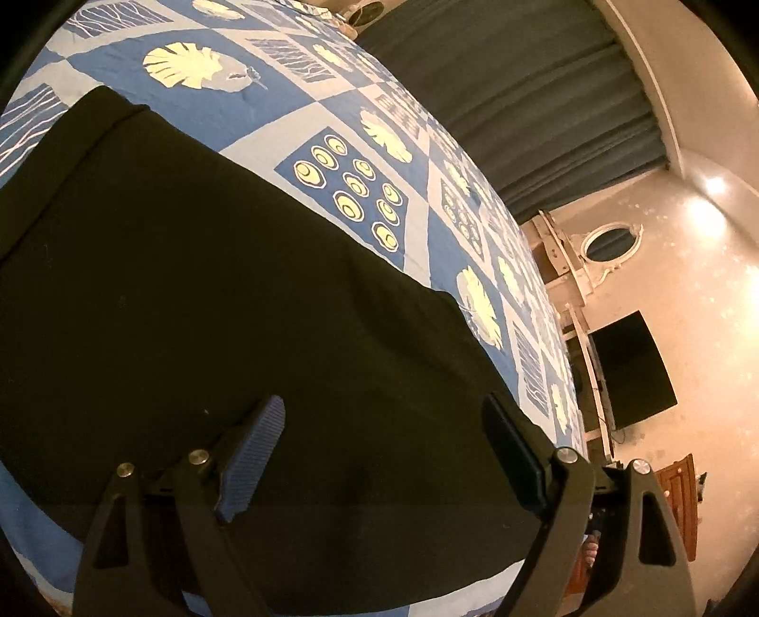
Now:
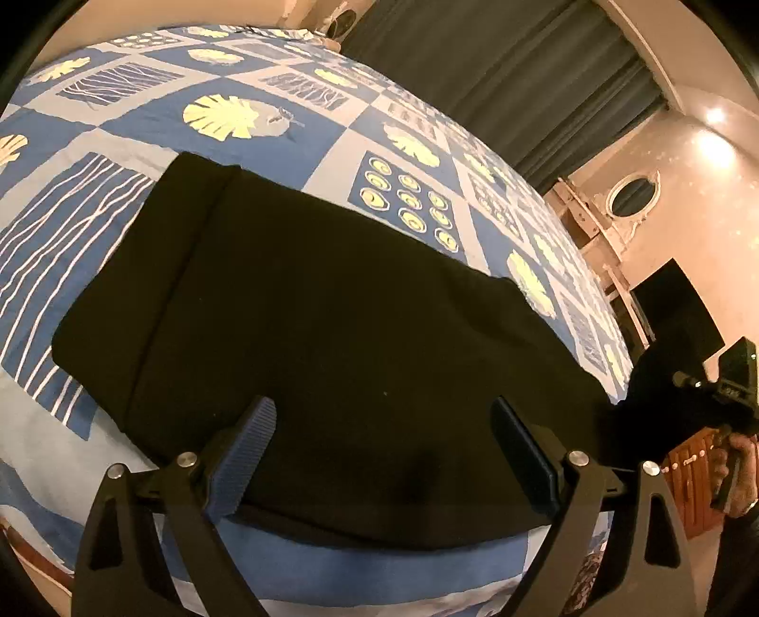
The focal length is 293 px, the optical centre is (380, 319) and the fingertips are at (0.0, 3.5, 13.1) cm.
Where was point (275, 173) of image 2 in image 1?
[204, 127]
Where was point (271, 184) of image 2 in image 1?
[174, 133]
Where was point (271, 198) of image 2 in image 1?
[167, 147]
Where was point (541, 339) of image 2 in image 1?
[473, 371]
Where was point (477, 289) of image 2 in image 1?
[400, 297]
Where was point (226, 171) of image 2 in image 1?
[129, 109]
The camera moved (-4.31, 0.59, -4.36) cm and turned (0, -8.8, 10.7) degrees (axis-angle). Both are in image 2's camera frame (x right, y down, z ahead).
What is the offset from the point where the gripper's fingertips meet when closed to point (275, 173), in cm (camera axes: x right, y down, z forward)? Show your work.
Same point in image 1: (204, 127)
Lens distortion: too large to triangulate
Depth by eye ≈ 22.3 cm
Right of the camera ≈ -9.3 cm
Down from the camera ≈ -12.9 cm
Offset = (right, down, depth) - fingertips = (-9.3, -12.9, 22.3) - (0.0, 3.5, 13.1) = (-9.3, -16.4, 9.2) cm
Between the fingers? no
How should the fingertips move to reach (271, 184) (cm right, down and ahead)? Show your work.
Same point in image 1: (174, 133)
Lens distortion: too large to triangulate
Depth by eye ≈ 15.4 cm
Right of the camera ≈ -6.6 cm
Down from the camera ≈ -8.1 cm
Offset = (right, down, depth) - fingertips = (-6.6, -8.1, 15.4) - (0.0, 3.5, 13.1) = (-6.6, -11.6, 2.3) cm
Between the fingers? no
